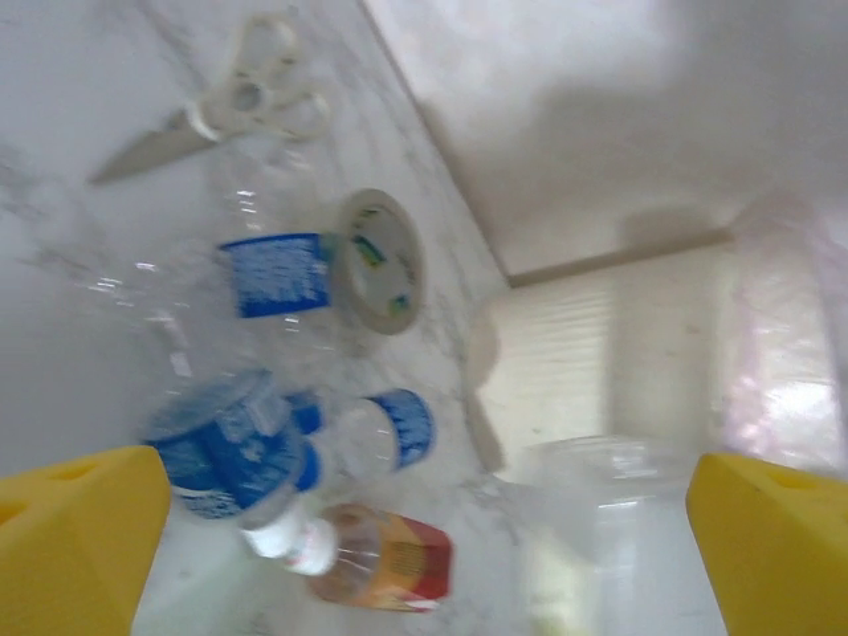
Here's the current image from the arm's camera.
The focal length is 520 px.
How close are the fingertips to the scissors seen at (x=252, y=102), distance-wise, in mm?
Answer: 307
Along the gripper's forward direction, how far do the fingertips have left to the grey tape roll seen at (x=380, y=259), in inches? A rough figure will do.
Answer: 12
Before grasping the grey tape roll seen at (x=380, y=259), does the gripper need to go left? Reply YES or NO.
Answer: YES.
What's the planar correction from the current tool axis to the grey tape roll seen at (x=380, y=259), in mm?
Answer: 38 left and 87 down
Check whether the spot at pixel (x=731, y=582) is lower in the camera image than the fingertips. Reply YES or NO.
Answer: YES.
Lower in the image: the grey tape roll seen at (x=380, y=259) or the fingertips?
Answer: The fingertips.
